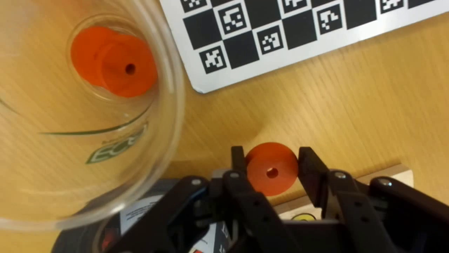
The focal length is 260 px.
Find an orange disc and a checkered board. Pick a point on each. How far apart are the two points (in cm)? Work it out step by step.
Orange disc: pixel (272, 161), depth ≈ 16.3 cm
Checkered board: pixel (242, 38), depth ≈ 17.0 cm
Difference across the image ≈ 8.2 cm
Depth difference = 17.0 - 16.3 = 0.7 cm
Straight-line distance = sqrt(difference across the image^2 + depth difference^2) = sqrt(8.2^2 + 0.7^2) = 8.2 cm
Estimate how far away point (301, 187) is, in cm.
23.1
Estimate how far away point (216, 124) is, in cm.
19.9
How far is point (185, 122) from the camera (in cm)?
19.6
